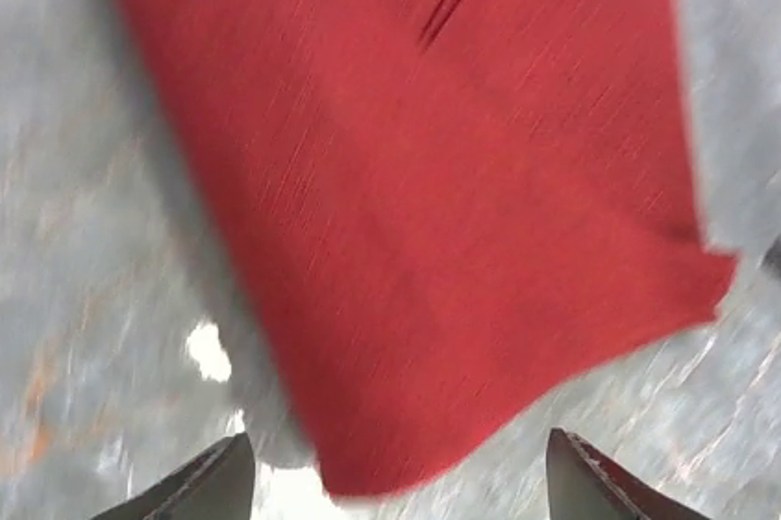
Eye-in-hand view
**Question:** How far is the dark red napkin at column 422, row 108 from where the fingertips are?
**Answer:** 13 cm

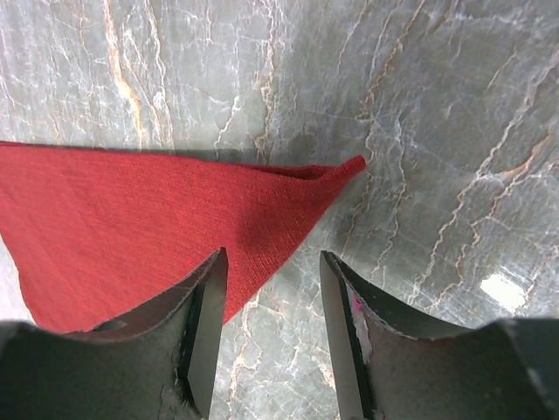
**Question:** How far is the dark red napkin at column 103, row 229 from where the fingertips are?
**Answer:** 19 cm

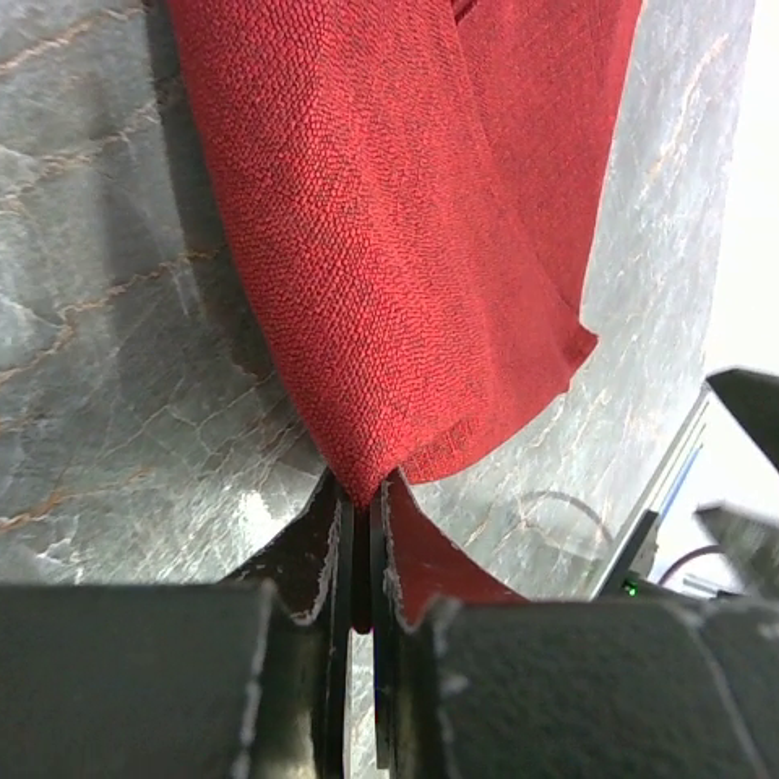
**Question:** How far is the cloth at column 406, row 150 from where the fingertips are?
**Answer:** 8 cm

